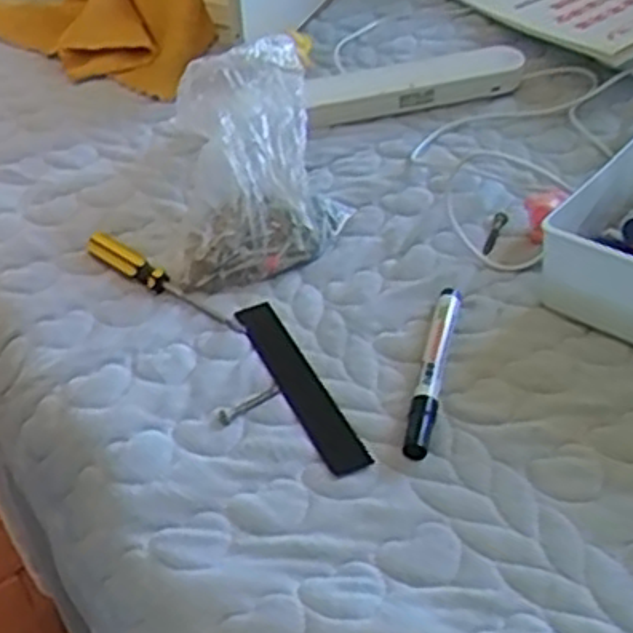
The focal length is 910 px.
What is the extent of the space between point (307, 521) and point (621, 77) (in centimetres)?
49.8

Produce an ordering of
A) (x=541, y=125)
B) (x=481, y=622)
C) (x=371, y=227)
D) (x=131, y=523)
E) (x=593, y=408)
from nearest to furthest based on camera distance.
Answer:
(x=481, y=622), (x=131, y=523), (x=593, y=408), (x=371, y=227), (x=541, y=125)

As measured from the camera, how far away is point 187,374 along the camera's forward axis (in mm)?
543

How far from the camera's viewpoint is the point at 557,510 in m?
0.461

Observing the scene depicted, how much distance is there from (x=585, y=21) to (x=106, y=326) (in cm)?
48.8

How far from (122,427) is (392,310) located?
0.184 meters

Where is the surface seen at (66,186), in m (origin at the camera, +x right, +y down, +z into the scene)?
(-0.189, -0.098, 0.689)

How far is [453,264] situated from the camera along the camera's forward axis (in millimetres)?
615

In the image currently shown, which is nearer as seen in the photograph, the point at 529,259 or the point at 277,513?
the point at 277,513

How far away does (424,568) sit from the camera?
435mm

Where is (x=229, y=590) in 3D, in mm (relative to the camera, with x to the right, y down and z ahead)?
(-41, 130, 427)

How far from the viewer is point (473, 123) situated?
0.742 meters

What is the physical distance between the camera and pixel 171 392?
20.79 inches

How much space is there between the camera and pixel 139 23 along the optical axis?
0.842 metres

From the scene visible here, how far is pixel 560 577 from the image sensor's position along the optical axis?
0.428 m

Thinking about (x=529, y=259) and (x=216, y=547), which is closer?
(x=216, y=547)

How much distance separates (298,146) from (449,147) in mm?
149

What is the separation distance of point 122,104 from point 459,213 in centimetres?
31.4

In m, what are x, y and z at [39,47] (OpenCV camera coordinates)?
(-0.252, -0.244, 0.836)

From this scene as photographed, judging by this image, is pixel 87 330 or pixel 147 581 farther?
pixel 87 330

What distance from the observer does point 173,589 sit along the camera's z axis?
0.432 m

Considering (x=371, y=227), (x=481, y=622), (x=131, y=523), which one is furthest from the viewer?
(x=371, y=227)

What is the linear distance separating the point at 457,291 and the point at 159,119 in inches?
12.70
